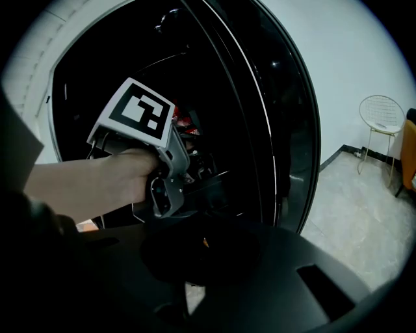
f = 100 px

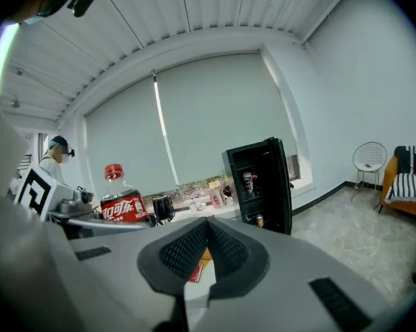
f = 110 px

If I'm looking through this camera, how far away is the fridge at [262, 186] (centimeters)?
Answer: 104.5
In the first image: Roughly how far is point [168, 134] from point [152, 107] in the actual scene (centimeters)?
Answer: 4.2
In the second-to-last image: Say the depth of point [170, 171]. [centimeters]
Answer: 12.1
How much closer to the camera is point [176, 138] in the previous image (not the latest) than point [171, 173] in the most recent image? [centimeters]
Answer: 124.4
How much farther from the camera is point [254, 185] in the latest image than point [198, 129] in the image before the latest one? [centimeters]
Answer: 69.2
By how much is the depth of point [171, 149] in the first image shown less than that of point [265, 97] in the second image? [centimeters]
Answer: 112.7
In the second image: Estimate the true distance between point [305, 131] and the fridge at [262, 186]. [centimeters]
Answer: 97.8
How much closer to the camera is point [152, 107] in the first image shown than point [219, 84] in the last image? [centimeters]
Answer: 114.6
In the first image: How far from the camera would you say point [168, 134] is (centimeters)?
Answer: 11.6
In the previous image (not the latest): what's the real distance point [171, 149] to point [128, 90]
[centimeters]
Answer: 9.9
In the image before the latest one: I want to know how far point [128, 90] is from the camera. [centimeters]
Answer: 8.6
